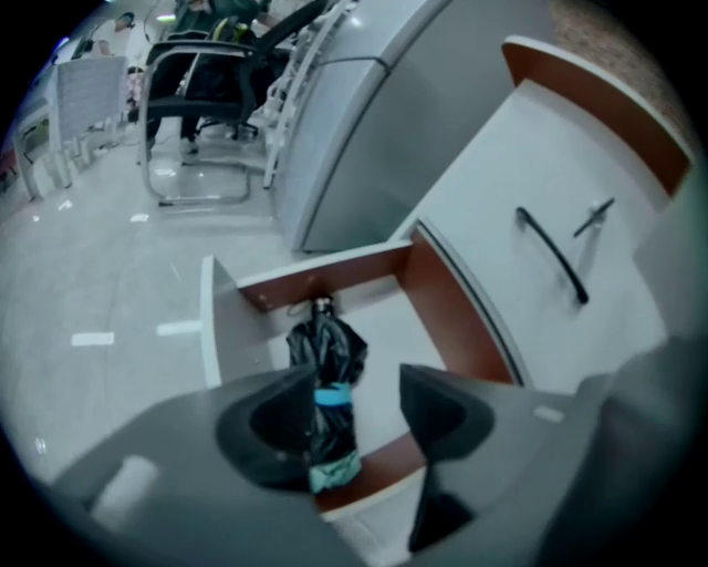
The distance from the camera to the umbrella near (325,354) comes out to 205 mm.
In terms of distance to the camera, between pixel (318,255) and pixel (364,182) the larger belongs to pixel (318,255).
Pixel (331,238) sits 662 mm from the camera.
Relative to the camera, pixel (311,239) sits at a depth of 616 mm.
The estimated distance from pixel (311,239) to the umbrella near (325,354) is 504 mm.
The depth at pixel (324,364) is 199 mm.
The z-distance from the camera to pixel (267,236) is 644 mm.
